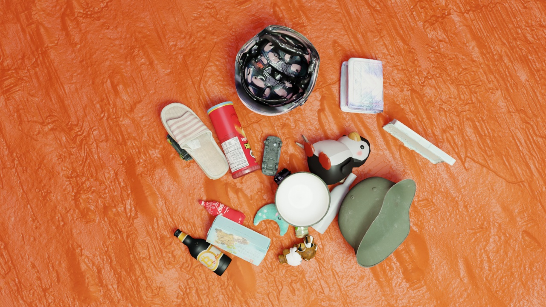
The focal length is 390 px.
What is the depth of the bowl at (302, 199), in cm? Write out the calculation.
Edges: (274, 200), (329, 200)
Actual span across the view ≈ 15.5 cm
Apparent span = 329 - 274 = 55 px
Distance from the camera = focal length × actual span / apparent span = 390 × 15.5 / 55 = 109.9 cm
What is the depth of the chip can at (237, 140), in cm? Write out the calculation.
Edges: (218, 103), (247, 174)
Actual span across the view ≈ 22.3 cm
Apparent span = √((247 - 218)² + (174 - 103)²) = 77 px
Distance from the camera = focal length × actual span / apparent span = 390 × 22.3 / 77 = 112.9 cm
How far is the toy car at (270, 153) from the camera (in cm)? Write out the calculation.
Edges: (274, 136), (267, 175)
Actual span across the view ≈ 11.9 cm
Apparent span = √((274 - 267)² + (175 - 136)²) = 40 px
Distance from the camera = focal length × actual span / apparent span = 390 × 11.9 / 40 = 116.0 cm
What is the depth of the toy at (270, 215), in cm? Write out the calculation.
Edges: (256, 212), (288, 224)
Actual span across the view ≈ 10.2 cm
Apparent span = √((288 - 256)² + (224 - 212)²) = 34 px
Distance from the camera = focal length × actual span / apparent span = 390 × 10.2 / 34 = 117.0 cm
